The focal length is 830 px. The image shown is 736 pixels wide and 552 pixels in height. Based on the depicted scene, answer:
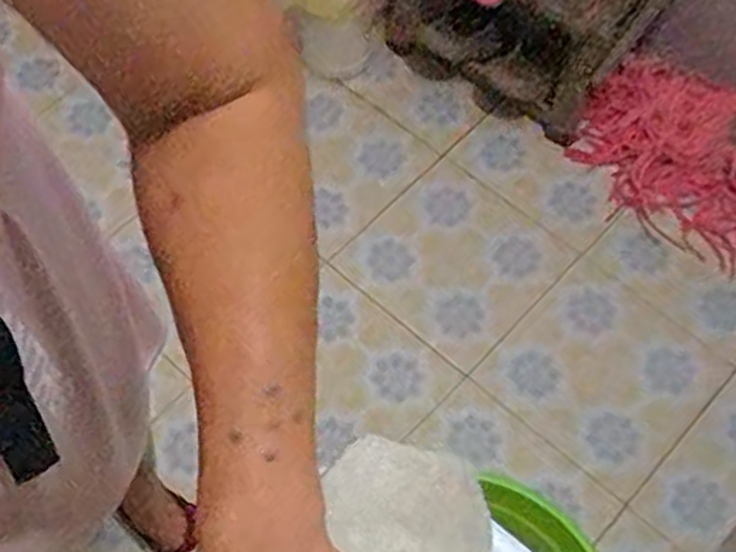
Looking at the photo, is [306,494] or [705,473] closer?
[306,494]

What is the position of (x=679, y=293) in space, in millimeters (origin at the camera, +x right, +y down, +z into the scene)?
(496, 31, 1362)

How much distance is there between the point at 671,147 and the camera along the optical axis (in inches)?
56.79

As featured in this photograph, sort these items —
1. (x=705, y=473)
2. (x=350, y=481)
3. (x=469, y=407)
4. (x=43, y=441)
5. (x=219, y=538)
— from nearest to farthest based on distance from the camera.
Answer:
1. (x=219, y=538)
2. (x=469, y=407)
3. (x=350, y=481)
4. (x=43, y=441)
5. (x=705, y=473)

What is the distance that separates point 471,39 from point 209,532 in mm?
1322

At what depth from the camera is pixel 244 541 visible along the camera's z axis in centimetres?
31.5

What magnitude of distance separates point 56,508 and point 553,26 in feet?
3.661

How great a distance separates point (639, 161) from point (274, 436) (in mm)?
1276

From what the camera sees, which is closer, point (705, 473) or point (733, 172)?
point (705, 473)

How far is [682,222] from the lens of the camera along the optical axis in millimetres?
1417

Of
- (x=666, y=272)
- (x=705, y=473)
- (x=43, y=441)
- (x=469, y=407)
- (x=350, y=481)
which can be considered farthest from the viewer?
(x=666, y=272)

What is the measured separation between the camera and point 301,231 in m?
0.354

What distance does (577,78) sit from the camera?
56.68 inches

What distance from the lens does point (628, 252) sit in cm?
138.8

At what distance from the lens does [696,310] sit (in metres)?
1.349

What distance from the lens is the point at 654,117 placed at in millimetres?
1463

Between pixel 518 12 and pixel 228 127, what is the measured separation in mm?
1228

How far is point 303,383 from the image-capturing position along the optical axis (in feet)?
1.114

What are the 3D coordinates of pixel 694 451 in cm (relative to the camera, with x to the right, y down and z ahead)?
(48.5, 26.3, 124.8)

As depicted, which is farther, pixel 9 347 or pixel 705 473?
pixel 705 473

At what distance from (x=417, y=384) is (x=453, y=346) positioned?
26 millimetres

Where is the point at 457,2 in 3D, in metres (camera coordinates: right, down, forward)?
(0.152, -0.469, 1.509)

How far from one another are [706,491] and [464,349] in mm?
997
